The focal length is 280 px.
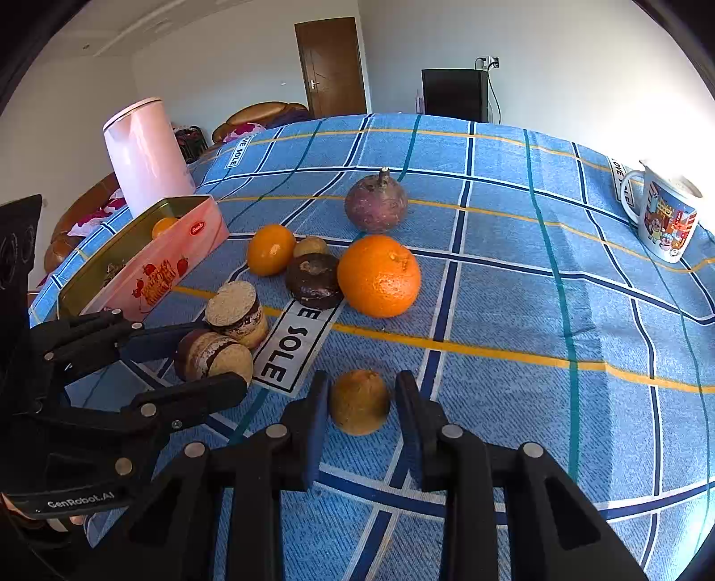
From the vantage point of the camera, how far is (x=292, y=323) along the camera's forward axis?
0.532 ft

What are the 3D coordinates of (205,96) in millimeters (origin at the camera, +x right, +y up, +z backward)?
(-2282, 3106, -2636)

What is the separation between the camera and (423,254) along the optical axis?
19.3 centimetres

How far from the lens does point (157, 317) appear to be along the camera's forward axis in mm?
184

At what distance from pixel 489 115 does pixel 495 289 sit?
164.1 cm

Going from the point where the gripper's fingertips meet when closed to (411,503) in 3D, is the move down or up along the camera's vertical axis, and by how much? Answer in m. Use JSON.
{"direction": "down", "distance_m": 0.042}

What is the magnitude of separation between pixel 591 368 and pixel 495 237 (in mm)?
130

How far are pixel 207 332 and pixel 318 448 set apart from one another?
8.6 centimetres

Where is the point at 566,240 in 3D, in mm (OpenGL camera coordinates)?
(180, 59, -185)

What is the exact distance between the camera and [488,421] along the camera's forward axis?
0.352 feet

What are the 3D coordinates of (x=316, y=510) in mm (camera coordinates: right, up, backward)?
(-19, -84, -90)

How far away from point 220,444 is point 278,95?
14.614ft

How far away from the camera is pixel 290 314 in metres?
0.168

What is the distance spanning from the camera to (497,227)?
209 mm

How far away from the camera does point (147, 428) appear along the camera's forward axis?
0.070 meters

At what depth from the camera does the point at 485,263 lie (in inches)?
7.02

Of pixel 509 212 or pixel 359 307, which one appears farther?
pixel 509 212

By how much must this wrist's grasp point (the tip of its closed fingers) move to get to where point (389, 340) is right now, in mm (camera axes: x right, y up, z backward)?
(14, 19, -16)

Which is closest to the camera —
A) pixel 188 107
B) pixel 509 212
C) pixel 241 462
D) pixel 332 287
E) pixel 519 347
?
pixel 241 462

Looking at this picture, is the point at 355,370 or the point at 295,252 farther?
the point at 295,252

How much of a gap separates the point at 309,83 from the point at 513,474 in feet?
15.162

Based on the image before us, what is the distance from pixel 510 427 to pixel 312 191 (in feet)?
0.978

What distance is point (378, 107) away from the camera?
3.175m

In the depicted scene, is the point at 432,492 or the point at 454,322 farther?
the point at 454,322

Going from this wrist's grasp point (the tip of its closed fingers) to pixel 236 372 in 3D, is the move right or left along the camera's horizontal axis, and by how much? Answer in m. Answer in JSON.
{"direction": "left", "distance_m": 0.061}

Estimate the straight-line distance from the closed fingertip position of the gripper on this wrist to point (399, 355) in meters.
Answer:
0.024

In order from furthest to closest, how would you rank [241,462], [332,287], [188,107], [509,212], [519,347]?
1. [188,107]
2. [509,212]
3. [332,287]
4. [519,347]
5. [241,462]
